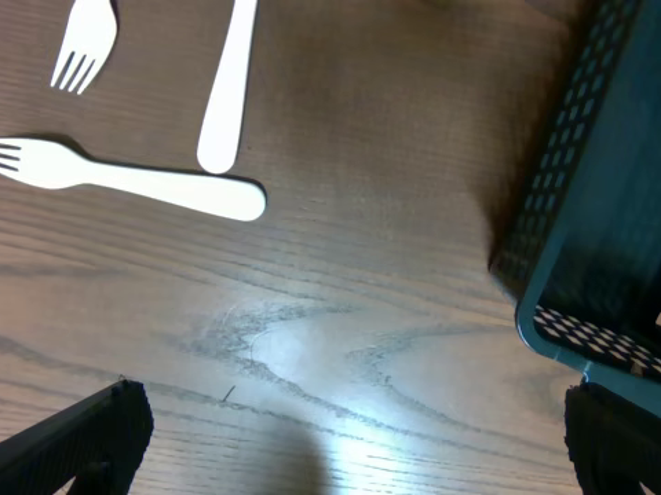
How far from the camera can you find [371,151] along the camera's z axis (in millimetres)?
266

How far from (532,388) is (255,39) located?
10.88 inches

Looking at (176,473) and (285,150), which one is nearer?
(285,150)

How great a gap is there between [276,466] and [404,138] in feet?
0.74

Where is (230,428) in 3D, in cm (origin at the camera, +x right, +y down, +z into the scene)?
(-6.4, 11.6, 28.9)

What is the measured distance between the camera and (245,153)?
0.874 ft

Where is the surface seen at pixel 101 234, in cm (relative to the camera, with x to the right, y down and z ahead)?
(-13.7, -0.8, 27.3)

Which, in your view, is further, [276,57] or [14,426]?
[14,426]

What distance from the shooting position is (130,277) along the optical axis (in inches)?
10.89

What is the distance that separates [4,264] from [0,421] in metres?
0.10

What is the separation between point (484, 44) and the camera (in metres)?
0.26

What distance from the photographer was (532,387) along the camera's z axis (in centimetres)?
28.6

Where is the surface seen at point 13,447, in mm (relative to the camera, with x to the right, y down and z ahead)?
(-48, 30, 69)

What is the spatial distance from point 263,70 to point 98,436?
22.3 cm

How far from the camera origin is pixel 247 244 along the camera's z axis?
10.77 inches

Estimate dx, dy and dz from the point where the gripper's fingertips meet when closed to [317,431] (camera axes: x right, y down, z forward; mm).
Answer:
(-12, 85, 194)

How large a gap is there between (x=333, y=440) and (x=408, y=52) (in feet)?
0.81

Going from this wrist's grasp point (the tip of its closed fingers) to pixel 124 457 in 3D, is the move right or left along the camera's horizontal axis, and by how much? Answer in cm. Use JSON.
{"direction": "left", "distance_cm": 4.5}

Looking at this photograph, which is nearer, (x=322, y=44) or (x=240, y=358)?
(x=322, y=44)

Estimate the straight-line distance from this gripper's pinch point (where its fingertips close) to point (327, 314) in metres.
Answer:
0.18

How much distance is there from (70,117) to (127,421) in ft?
0.75

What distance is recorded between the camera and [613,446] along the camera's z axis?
7.4cm

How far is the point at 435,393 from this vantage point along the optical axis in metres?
0.29

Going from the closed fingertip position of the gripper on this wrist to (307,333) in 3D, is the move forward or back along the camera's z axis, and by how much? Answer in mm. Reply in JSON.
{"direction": "forward", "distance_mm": 186}

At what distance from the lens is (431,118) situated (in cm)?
26.3
